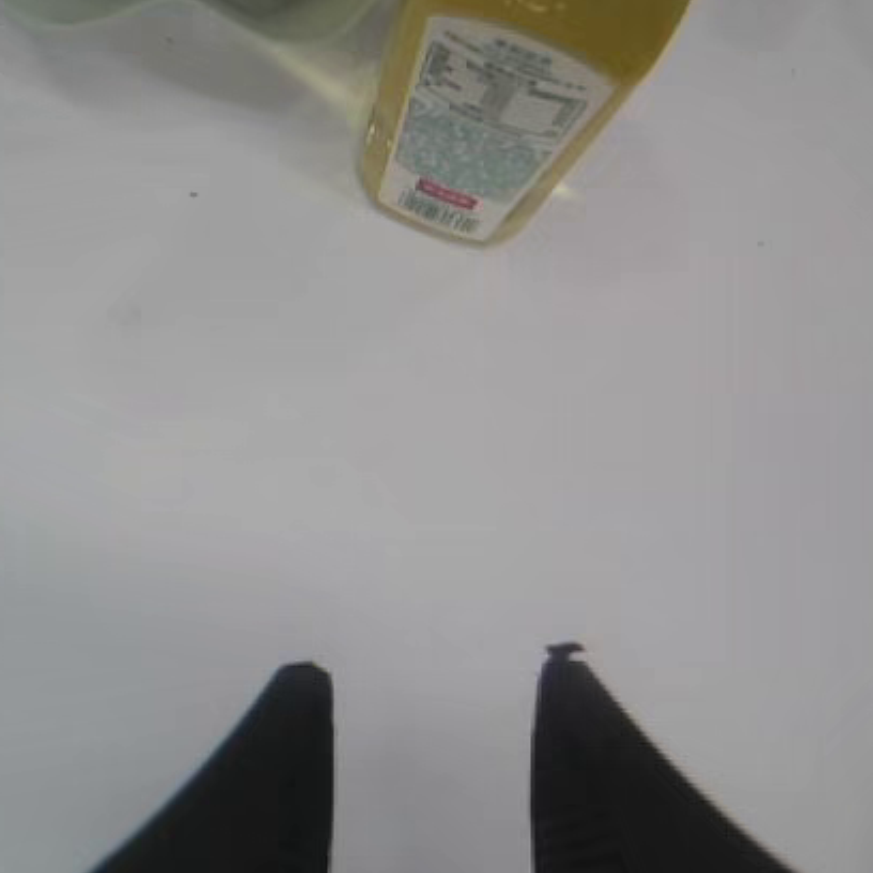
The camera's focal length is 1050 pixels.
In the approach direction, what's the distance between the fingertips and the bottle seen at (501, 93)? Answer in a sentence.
Looking down the gripper's axis, the fingertips are behind the bottle seen at (501, 93) by 15.3 cm.
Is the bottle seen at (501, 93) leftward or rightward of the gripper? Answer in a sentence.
The lateral correction needed for the bottle seen at (501, 93) is to the right.
